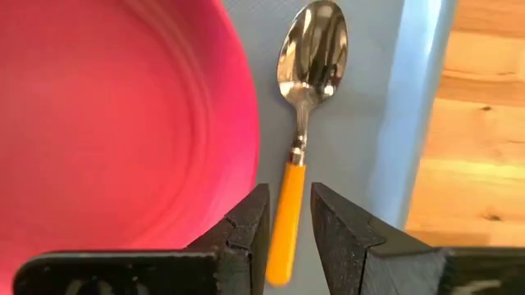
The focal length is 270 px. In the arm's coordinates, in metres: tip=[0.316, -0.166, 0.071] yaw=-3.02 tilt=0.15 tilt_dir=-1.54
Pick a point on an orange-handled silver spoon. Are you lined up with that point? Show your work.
Orange-handled silver spoon: pixel (303, 132)
Spot straight below the gripper: (280, 151)
Offset right in the picture ≈ 0.014 m
Offset up in the picture ≈ 0.014 m
Picture right, in the arm's axes = (cos(yaw), sin(yaw)) = (cos(-3.02), sin(-3.02)) = (-0.993, -0.121)
Picture up, in the arm's axes = (-sin(yaw), cos(yaw)) = (0.121, -0.993)
Move = offset right × picture right + offset up × picture up = 0.014 × (-0.993, -0.121) + 0.014 × (0.121, -0.993) = (-0.012, -0.016) m
New position = tip + move = (0.316, -0.166) + (-0.012, -0.016) = (0.304, -0.182) m
Length of the move = √((-0.012)² + (-0.016)²) = 0.02000 m
Lined up (within 0.02 m)? 0.02000 ≥ 0.02, so no
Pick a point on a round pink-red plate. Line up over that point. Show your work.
Round pink-red plate: pixel (116, 123)
Spot straight below the gripper: (280, 151)
Offset right in the picture ≈ -0.103 m
Offset up in the picture ≈ 0.022 m
Picture right, in the arm's axes = (cos(yaw), sin(yaw)) = (cos(-3.02), sin(-3.02)) = (-0.993, -0.121)
Picture up, in the arm's axes = (-sin(yaw), cos(yaw)) = (0.121, -0.993)
Move = offset right × picture right + offset up × picture up = -0.103 × (-0.993, -0.121) + 0.022 × (0.121, -0.993) = (0.105, -0.009) m
New position = tip + move = (0.316, -0.166) + (0.105, -0.009) = (0.421, -0.175) m
Length of the move = √(0.105² + (-0.009)²) = 0.105 m
Lined up before moving (within 0.02 m)? 0.105 ≥ 0.02, so no
